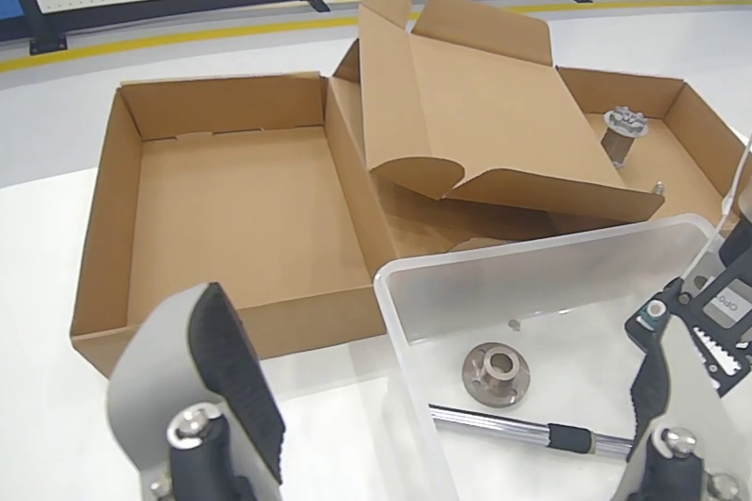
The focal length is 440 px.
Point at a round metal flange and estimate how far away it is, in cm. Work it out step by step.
Pixel: (495, 368)
Endpoints: (462, 375), (529, 375)
Span in pixels = 529 - 462 = 67 px
Physical span ≈ 5.8 cm
Distance from the camera = focal length × physical span / span in pixels = 440 × 5.8 / 67 = 38.1 cm
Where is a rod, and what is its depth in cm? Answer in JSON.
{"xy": [519, 432], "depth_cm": 33.5}
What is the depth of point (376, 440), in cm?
33.3
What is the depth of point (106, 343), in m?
0.280
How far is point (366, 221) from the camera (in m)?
0.413
